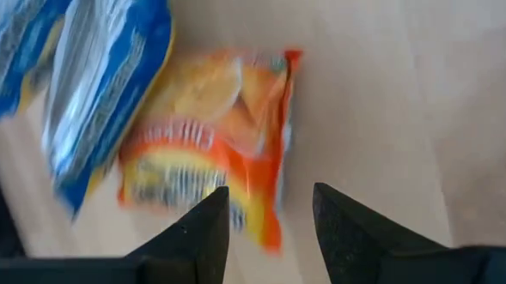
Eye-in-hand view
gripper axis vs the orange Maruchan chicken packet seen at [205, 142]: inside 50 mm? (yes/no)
yes
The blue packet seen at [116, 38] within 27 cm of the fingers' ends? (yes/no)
yes
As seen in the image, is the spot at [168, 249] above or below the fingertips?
below
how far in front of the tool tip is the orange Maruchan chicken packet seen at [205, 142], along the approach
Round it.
~5 cm
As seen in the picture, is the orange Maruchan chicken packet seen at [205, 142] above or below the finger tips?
above
